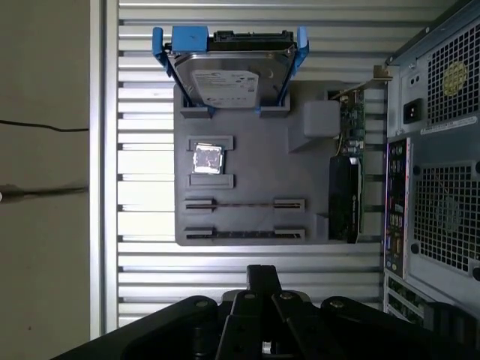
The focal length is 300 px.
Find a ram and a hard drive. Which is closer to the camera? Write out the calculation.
Ram: pixel (245, 235), depth ≈ 37.0 cm
Hard drive: pixel (229, 79), depth ≈ 26.8 cm
Comparison: 26.8 < 37.0
Answer: hard drive
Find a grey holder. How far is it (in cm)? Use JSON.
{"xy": [300, 172], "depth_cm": 37.0}
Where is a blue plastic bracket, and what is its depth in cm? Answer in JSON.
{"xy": [181, 38], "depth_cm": 21.7}
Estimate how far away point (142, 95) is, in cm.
37.7
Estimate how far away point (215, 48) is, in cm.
22.3
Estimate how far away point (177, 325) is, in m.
0.096
